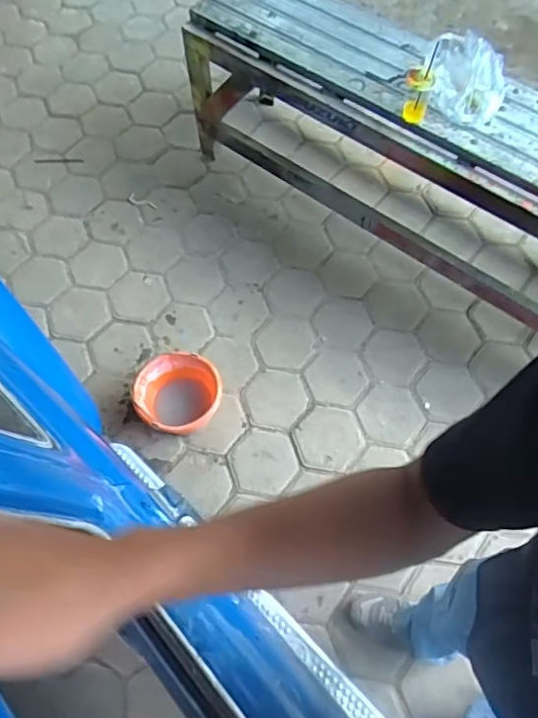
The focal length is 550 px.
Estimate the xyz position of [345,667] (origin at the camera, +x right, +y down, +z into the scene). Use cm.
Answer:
(18.7, 75.2, 132.8)

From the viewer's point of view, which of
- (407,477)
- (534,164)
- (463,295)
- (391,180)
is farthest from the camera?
(391,180)

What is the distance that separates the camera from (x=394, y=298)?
1.818 m

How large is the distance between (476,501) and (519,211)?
116.8cm

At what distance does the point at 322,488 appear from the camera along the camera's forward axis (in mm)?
389

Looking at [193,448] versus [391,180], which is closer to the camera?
[193,448]

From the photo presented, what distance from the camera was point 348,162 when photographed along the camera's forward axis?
2.038m

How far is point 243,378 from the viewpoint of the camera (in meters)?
1.760

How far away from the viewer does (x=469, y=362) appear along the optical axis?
5.510 feet

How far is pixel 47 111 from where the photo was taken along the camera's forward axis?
89.28 inches

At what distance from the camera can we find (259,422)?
65.02 inches

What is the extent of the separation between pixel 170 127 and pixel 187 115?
80mm

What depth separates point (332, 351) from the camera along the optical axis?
173.7 centimetres

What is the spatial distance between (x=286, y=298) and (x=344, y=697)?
1142 mm

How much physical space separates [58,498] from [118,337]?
132.4cm

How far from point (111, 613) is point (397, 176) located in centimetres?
192.1

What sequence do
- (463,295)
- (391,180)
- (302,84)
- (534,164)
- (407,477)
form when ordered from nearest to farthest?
(407,477) → (534,164) → (302,84) → (463,295) → (391,180)

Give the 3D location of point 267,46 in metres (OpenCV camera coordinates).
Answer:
(-0.004, -0.892, 1.604)

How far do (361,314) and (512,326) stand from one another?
46.7 cm

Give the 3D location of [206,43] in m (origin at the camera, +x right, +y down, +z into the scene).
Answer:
(-0.187, -0.943, 1.678)

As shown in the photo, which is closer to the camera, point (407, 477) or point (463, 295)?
point (407, 477)

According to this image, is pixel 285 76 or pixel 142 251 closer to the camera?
pixel 285 76

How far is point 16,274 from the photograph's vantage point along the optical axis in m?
1.891
